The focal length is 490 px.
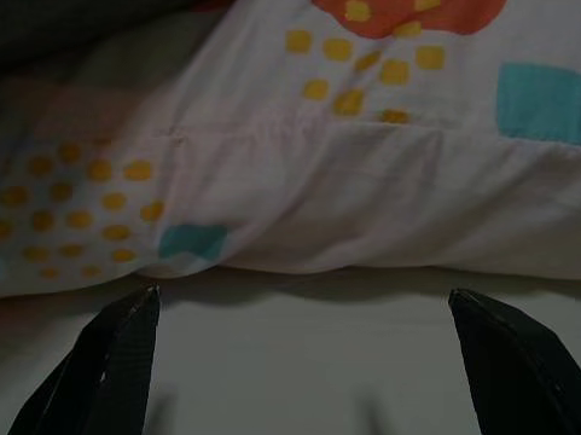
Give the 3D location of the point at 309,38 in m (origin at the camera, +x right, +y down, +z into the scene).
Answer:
(0.006, -0.063, 0.178)

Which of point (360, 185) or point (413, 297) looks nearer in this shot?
point (360, 185)

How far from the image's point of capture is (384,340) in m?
0.205

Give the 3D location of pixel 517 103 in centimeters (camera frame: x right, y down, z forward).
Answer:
(7.7, -3.9, 17.4)

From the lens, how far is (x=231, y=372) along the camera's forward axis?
0.624 feet

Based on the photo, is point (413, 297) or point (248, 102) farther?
point (413, 297)

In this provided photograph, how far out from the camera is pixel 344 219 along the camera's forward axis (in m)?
0.184

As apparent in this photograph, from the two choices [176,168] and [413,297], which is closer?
[176,168]

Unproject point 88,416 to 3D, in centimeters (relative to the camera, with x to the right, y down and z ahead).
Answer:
(-2.9, 2.8, 6.8)

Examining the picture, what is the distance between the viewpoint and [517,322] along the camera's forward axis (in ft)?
0.297

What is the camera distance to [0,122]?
6.54 inches

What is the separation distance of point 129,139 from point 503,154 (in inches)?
5.04

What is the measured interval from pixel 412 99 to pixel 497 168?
0.038m

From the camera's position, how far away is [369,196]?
0.584 ft

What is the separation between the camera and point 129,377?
8.6 cm

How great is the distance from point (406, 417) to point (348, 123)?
10.8cm

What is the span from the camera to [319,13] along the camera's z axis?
182mm

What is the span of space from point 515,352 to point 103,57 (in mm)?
163

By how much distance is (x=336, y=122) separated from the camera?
168 mm

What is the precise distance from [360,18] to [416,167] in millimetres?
58

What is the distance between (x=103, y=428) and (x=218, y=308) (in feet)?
0.454
